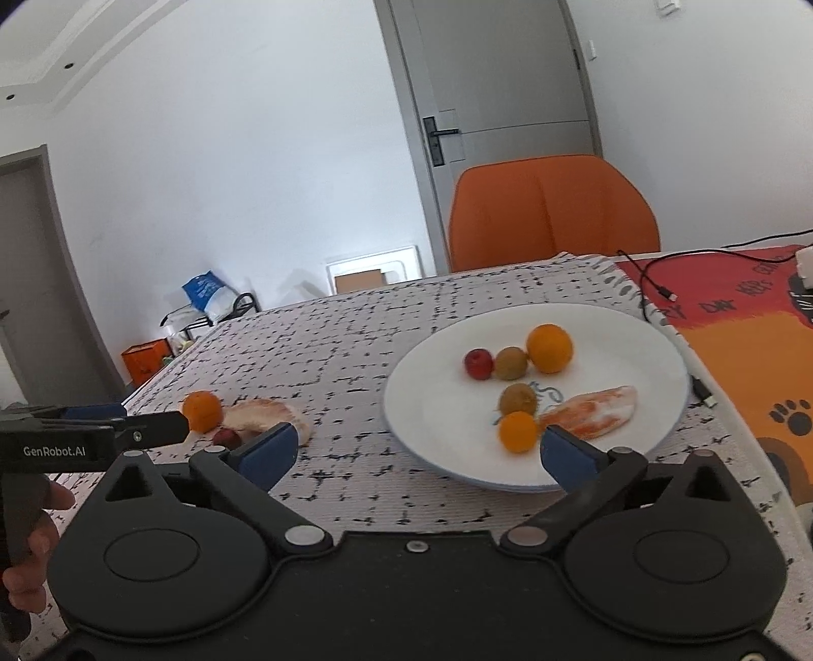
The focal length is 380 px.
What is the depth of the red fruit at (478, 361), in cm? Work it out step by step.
True span ≈ 2.4 cm
Opposite edges: (478, 349), (478, 380)
Span in the image = 380 − 349 = 31 px
Distance from the camera = focal length × true span / span in the image = 380 × 2.4 / 31 = 29.4 cm
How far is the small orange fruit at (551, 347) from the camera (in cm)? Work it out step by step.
True span ≈ 3.5 cm
Opposite edges: (531, 361), (569, 335)
Span in the image = √((569 − 531)² + (361 − 335)²) = 46 px
Distance from the camera = focal length × true span / span in the image = 380 × 3.5 / 46 = 28.9 cm
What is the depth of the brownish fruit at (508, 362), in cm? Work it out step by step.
True span ≈ 2.5 cm
Opposite edges: (494, 362), (527, 364)
Span in the image = √((527 − 494)² + (364 − 362)²) = 33 px
Distance from the camera = focal length × true span / span in the image = 380 × 2.5 / 33 = 28.8 cm
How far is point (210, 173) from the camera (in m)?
1.692
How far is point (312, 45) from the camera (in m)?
1.372
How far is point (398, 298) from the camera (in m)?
0.522
